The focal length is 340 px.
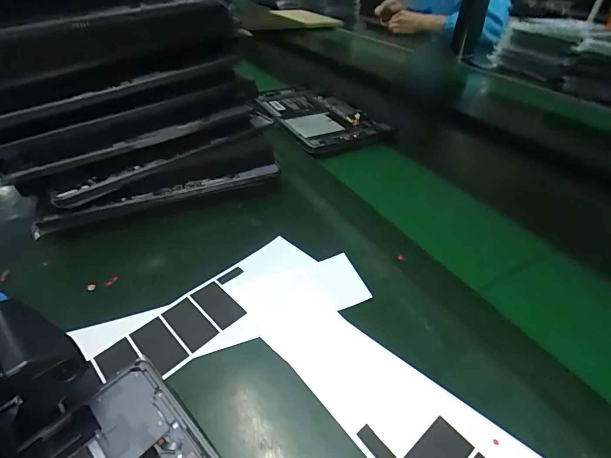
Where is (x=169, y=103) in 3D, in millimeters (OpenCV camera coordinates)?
(-141, -130, 358)

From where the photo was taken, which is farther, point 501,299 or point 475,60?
point 475,60

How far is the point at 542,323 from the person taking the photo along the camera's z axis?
0.994 ft

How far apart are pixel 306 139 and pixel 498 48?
0.77 metres

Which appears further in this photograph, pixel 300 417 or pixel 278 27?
pixel 278 27

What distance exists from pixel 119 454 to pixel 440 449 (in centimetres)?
18.4

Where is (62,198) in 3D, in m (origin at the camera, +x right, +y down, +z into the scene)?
(-0.225, -0.028, 0.320)

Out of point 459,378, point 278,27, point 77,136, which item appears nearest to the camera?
point 459,378

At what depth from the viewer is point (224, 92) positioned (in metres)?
0.39

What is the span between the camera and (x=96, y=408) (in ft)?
0.67

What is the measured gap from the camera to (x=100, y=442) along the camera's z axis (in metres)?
0.19

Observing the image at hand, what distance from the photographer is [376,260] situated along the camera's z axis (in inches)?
12.95

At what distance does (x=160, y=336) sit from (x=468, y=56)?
3.541ft

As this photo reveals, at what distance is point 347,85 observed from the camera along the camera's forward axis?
83.0 centimetres

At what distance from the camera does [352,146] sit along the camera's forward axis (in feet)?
1.72

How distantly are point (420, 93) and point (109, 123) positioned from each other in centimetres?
92.7

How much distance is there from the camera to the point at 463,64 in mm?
954

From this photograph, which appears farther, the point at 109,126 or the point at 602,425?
the point at 109,126

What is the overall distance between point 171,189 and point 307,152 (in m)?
0.20

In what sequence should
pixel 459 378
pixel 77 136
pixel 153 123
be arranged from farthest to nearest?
pixel 153 123, pixel 77 136, pixel 459 378

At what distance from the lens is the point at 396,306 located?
0.29 m

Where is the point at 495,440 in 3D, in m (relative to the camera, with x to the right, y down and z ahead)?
(0.117, 0.131, 0.213)

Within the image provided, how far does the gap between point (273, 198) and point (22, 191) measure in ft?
0.79
